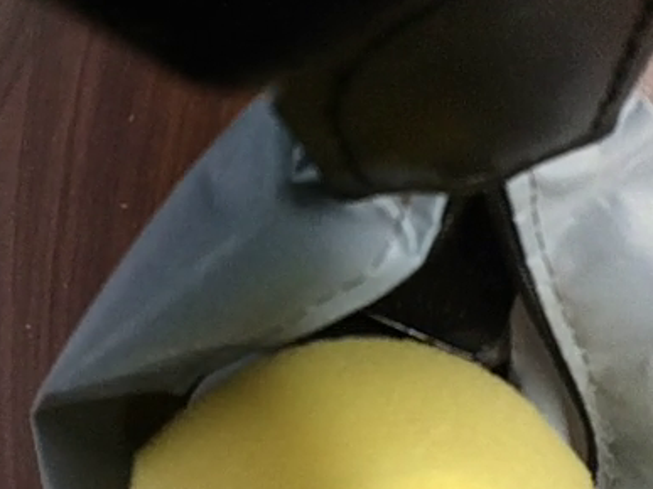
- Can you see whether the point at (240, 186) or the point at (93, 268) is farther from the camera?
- the point at (93, 268)
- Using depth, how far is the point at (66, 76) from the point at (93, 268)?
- 6.4cm
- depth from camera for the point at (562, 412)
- 7.3cm
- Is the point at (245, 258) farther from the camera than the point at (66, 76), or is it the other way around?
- the point at (66, 76)
